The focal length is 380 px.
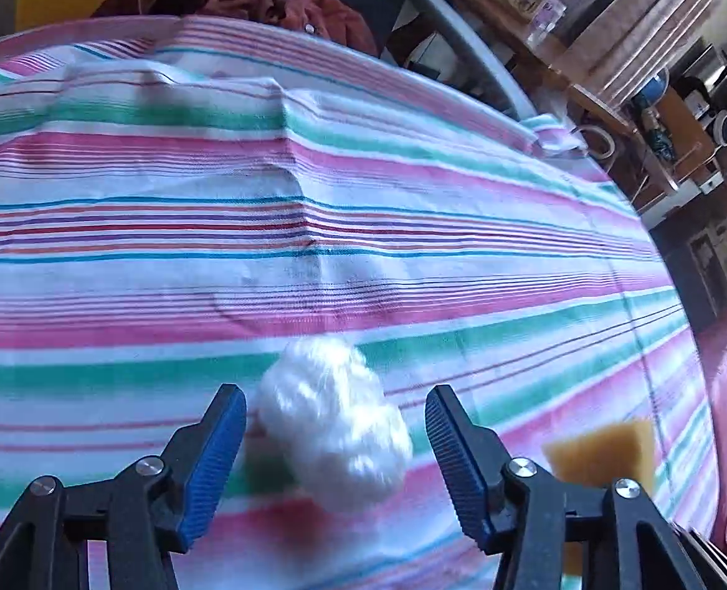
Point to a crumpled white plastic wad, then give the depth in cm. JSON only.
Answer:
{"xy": [337, 431], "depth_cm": 12.0}

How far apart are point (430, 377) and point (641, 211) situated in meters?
2.040

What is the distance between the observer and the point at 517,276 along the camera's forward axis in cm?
25.3

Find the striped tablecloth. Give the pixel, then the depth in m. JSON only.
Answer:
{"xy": [219, 241], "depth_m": 0.164}

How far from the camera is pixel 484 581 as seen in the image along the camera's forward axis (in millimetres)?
147

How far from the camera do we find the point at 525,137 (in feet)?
1.269

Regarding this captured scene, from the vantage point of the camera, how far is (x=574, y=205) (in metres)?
0.356

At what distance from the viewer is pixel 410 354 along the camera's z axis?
186 millimetres

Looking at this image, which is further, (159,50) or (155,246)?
(159,50)

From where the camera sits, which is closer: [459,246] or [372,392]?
[372,392]

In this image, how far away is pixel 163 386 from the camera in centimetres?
12.9

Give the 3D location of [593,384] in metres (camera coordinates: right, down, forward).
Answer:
(0.176, 0.067, 0.248)

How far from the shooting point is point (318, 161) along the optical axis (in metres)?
0.208

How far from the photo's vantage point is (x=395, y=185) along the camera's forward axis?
0.232 metres

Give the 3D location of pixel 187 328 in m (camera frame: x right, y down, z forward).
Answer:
(-0.071, 0.014, 0.142)

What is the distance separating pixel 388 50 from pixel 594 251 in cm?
92.9

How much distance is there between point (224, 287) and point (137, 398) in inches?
2.36

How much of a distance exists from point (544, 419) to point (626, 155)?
5.099 ft

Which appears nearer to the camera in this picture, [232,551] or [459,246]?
[232,551]
